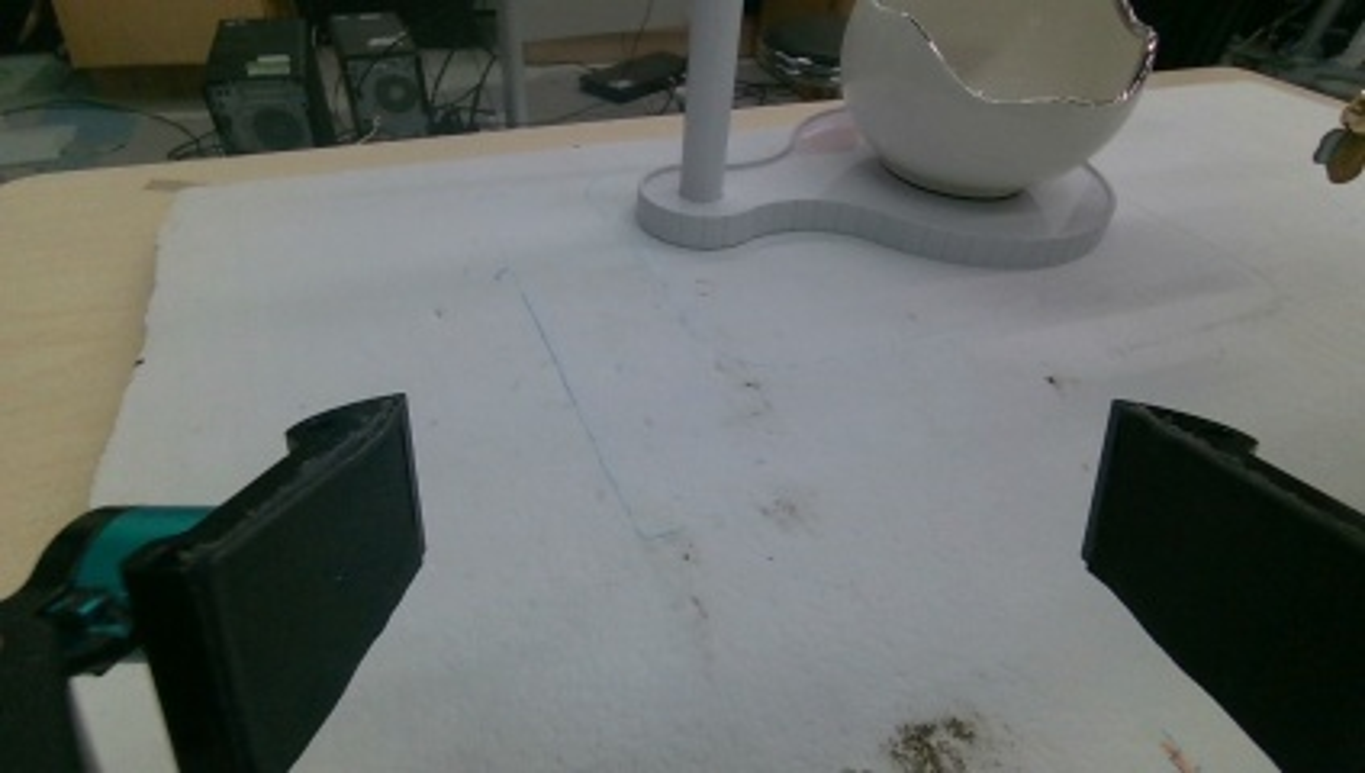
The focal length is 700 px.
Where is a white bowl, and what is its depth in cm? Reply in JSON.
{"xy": [980, 104], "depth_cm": 28.9}
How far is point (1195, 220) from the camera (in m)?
0.378
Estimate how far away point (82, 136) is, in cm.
179.7
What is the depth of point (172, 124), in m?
1.896
